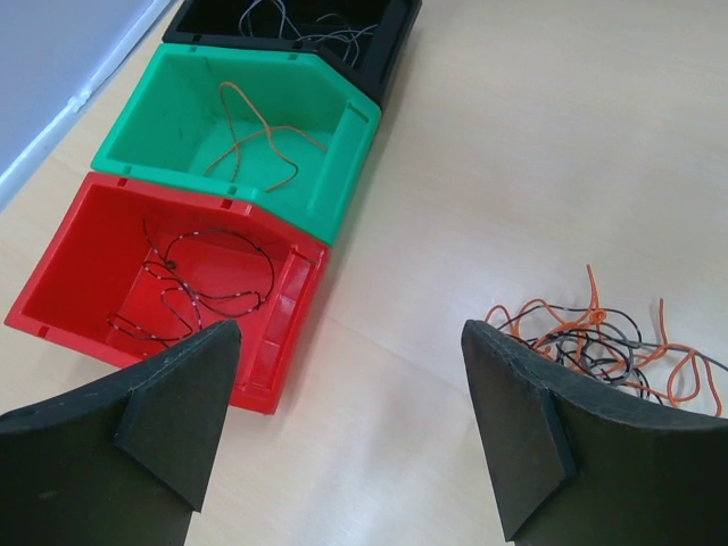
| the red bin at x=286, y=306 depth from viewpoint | 29.2 centimeters. |
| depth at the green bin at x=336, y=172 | 32.0 centimeters. |
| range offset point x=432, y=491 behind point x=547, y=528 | 18.5 centimeters. |
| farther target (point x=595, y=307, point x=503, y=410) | Point x=595, y=307. |
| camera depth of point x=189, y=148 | 39.3 centimeters. |
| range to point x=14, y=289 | 39.4 centimeters. |
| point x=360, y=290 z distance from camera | 32.8 centimeters. |
